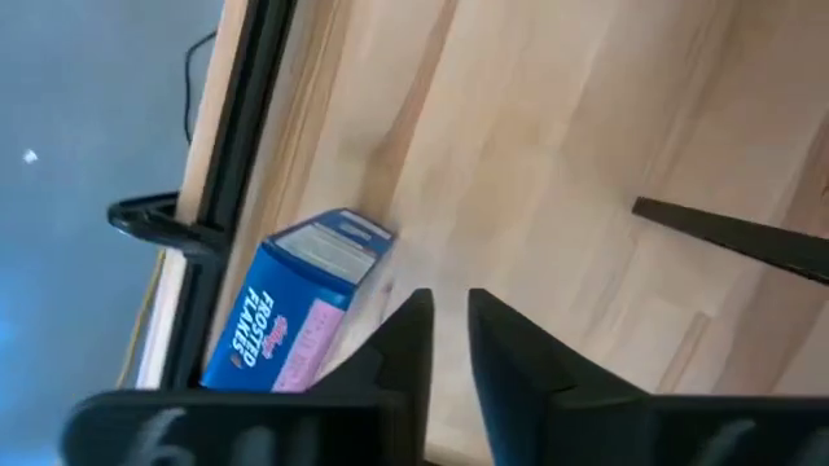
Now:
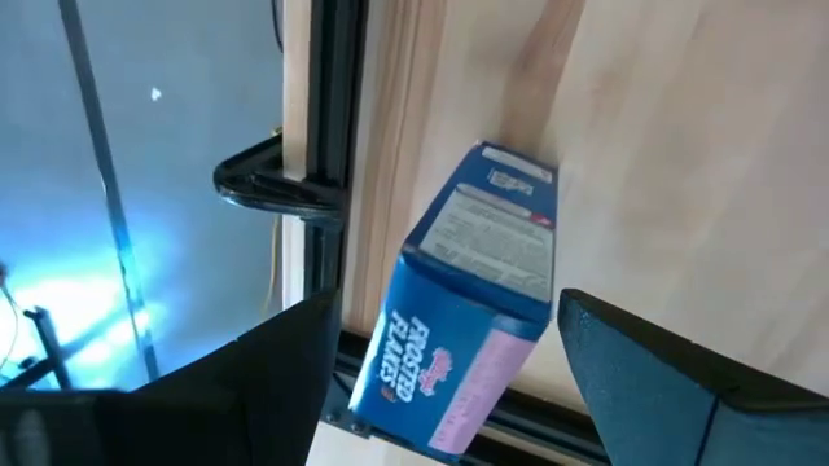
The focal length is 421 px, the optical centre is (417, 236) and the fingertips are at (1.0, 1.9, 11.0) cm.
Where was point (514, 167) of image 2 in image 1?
[362, 225]
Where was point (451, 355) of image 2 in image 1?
[287, 321]
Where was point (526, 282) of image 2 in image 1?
[345, 274]
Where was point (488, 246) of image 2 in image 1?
[325, 254]
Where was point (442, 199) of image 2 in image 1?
[300, 226]
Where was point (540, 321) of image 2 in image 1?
[349, 294]
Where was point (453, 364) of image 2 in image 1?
[288, 329]
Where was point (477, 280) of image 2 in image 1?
[311, 266]
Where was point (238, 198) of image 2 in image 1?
[130, 229]
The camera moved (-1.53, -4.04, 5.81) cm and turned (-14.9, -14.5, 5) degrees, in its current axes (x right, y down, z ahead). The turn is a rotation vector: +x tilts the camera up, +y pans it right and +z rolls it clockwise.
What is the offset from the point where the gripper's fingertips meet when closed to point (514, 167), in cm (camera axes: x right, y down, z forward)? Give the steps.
Match in image 1: (362, 225)
Lens distortion: small
Corrected for the turn = (362, 225) rotated by (14.9, 14.5, -5) degrees = (464, 112)
Disparity in y = 112 - 167 = -55 px
Pixels from centre = 112 - 236 = -124 px
Depth = (focal length * move down - pixels from centre * move ahead) / disparity = (421 * (-4.04) - (-124) * 5.81) / (-55) = (-1700.84 - (-720.44)) / (-55) = -980.4 / (-55) = 17.8 cm
Right of the camera = (x - centre x) * depth / focal length = (514 - 417) * 17.8 / 421 = 4.1 cm
Down from the camera = (y - centre y) * depth / focal length = (167 - 236) * 17.8 / 421 = -2.9 cm
Offset = (right, down, depth) - fingertips = (4.1, -2.9, 17.8) - (1.0, 1.9, 11.0) = (3.1, -4.8, 6.8) cm
Would the fingertips close on that exact spot? no
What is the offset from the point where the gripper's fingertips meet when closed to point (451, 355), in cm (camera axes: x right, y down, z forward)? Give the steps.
Match in image 1: (287, 321)
Lens distortion: small
Corrected for the turn = (287, 321) rotated by (14.9, 14.5, -5) degrees = (402, 215)
Disparity in y = 215 - 355 = -140 px
Pixels from centre = 215 - 236 = -21 px
Depth = (focal length * move down - pixels from centre * move ahead) / disparity = (421 * (-4.04) - (-21) * 5.81) / (-140) = (-1700.84 - (-122.01)) / (-140) = -1578.83 / (-140) = 11.3 cm
Right of the camera = (x - centre x) * depth / focal length = (451 - 417) * 11.3 / 421 = 0.9 cm
Down from the camera = (y - centre y) * depth / focal length = (355 - 236) * 11.3 / 421 = 3.2 cm
Offset = (right, down, depth) - fingertips = (0.9, 3.2, 11.3) - (1.0, 1.9, 11.0) = (-0.1, 1.3, 0.3) cm
Would the fingertips close on that exact spot? maybe
